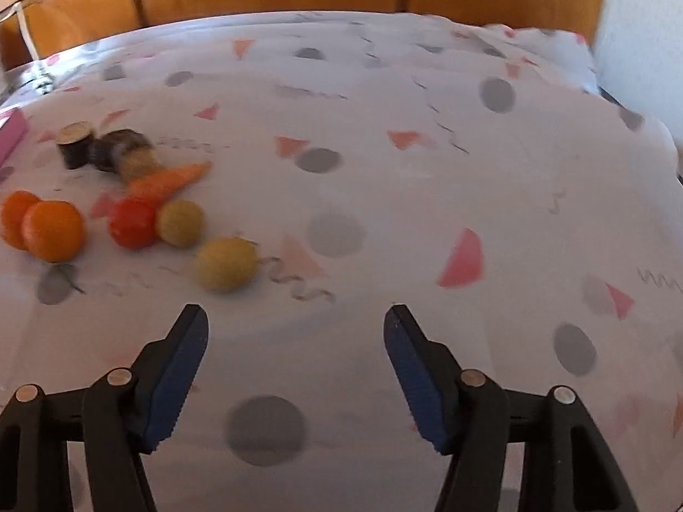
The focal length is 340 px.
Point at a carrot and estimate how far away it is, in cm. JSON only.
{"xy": [169, 181], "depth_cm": 20.0}
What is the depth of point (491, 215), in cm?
17.8
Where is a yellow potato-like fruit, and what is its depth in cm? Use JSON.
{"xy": [227, 263], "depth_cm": 14.7}
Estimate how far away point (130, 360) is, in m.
0.130
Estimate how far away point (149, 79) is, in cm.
32.8
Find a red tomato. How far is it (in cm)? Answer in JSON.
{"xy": [132, 221], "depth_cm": 16.8}
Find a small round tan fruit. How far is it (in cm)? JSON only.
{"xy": [181, 218], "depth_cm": 16.6}
